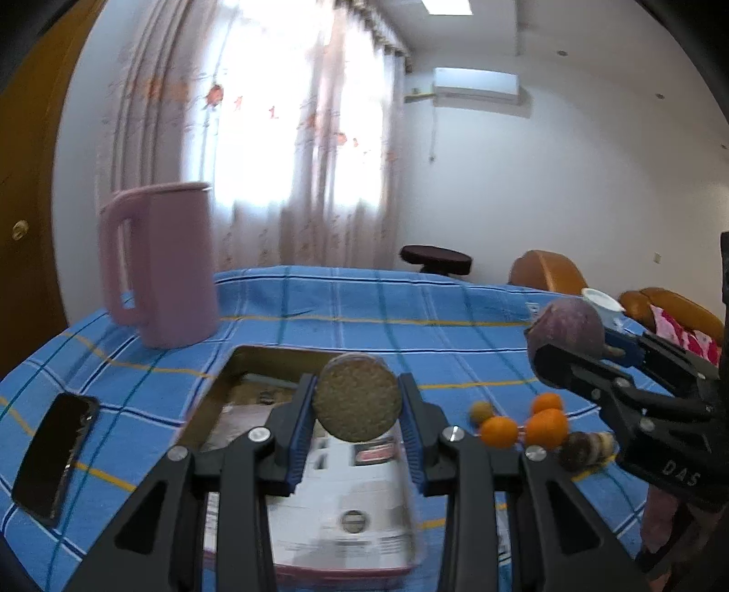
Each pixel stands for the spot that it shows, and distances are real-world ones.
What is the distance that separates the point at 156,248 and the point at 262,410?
0.229 meters

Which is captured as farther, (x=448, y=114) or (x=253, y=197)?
(x=448, y=114)

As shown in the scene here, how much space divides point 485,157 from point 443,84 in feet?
2.648

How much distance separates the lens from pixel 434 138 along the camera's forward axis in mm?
2185

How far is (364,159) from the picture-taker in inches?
74.13

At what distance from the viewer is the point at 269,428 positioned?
79 millimetres

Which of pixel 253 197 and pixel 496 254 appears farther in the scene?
pixel 496 254

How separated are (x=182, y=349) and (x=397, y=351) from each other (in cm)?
28.5

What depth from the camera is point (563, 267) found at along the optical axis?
1.229 metres

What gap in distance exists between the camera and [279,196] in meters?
1.253

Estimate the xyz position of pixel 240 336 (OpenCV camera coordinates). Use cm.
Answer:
(-16.0, 3.5, 36.0)

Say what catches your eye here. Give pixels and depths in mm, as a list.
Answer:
- loose oranges (545, 426): 186 mm
- open tin box (219, 387): 215 mm
- round purple fruit (567, 326): 105 mm
- cut fruit slice (358, 403): 100 mm

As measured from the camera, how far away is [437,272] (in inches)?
82.83

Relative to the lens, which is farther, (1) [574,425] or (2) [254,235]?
(2) [254,235]

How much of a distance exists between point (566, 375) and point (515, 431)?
12.5 centimetres

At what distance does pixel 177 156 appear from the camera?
2.272ft

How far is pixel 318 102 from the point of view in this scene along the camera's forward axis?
114.7 cm

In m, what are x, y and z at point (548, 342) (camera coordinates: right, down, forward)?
(0.092, 0.015, 0.110)
